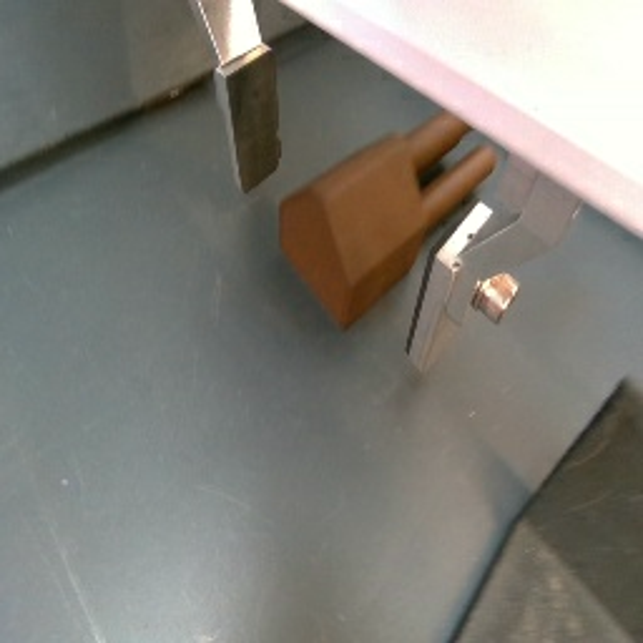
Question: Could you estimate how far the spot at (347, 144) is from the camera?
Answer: 19.9 centimeters.

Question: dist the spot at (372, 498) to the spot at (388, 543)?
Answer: 1.1 centimeters.

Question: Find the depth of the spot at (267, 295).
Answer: 15.3 centimeters.

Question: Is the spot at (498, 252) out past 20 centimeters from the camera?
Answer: Nope.

